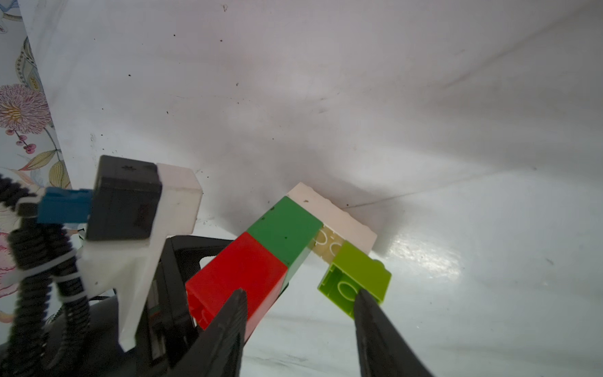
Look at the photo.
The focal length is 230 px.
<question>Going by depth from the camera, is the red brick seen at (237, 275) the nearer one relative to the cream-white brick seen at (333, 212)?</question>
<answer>yes</answer>
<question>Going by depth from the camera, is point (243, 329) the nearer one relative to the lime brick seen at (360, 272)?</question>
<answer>yes</answer>
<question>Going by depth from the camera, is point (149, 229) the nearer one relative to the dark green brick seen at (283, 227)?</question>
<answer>yes</answer>
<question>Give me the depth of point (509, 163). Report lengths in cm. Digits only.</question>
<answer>11.4</answer>
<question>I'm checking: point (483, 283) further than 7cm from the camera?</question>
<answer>yes</answer>
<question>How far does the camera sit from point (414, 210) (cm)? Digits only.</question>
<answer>14.4</answer>
